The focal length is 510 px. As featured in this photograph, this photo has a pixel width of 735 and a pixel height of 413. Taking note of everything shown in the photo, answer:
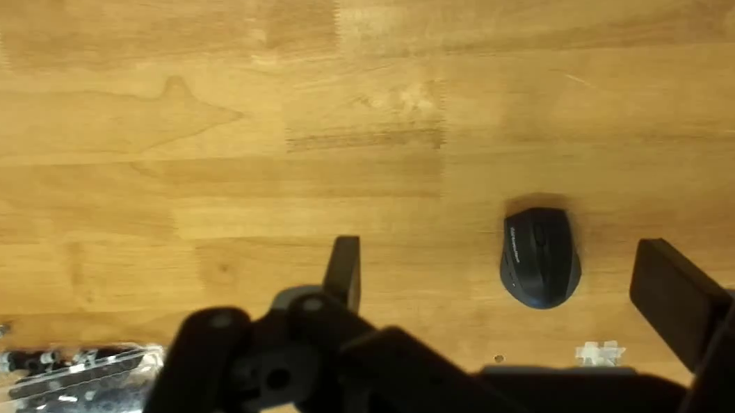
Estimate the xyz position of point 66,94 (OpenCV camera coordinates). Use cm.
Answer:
(-25.0, -9.3, 44.0)

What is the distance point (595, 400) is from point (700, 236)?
1.435 feet

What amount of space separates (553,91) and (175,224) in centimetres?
35.3

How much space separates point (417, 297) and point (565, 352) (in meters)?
0.16

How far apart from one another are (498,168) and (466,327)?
16.7 centimetres

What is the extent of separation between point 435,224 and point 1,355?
473 millimetres

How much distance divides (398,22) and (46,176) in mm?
339

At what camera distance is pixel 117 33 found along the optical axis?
16.36 inches

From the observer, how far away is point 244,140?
0.44 m

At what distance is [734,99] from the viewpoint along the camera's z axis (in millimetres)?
391

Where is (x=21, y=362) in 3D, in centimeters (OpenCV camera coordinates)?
(-35.9, 16.2, 55.8)

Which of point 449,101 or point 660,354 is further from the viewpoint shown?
point 660,354

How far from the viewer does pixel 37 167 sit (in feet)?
1.54

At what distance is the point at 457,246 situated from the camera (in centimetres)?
46.5

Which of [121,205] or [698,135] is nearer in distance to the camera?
[698,135]

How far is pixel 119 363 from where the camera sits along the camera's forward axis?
0.54 m

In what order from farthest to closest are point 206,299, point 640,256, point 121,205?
point 206,299 > point 121,205 > point 640,256

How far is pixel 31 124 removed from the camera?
0.45m

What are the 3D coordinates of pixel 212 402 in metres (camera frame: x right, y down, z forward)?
(-0.026, 0.033, 0.087)

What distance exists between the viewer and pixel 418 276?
482 millimetres

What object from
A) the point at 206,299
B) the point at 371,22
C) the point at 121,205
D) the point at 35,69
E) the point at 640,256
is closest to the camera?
the point at 640,256

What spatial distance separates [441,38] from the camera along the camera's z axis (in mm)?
394

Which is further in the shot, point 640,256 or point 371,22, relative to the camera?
point 371,22
